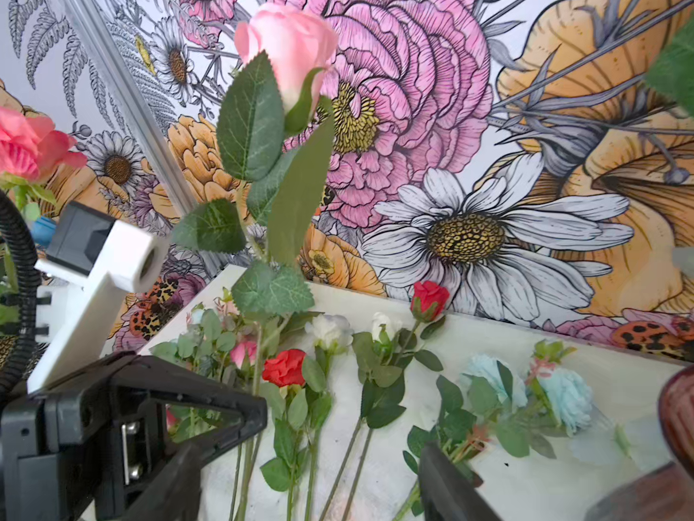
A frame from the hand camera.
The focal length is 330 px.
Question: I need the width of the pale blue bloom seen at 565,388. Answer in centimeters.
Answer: Around 4.3 centimeters, I'd say.

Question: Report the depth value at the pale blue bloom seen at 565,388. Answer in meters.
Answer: Its depth is about 0.347 meters.

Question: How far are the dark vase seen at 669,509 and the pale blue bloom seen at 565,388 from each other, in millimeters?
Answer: About 160 millimeters.

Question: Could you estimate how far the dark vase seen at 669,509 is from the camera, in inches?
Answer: About 7.8 inches.

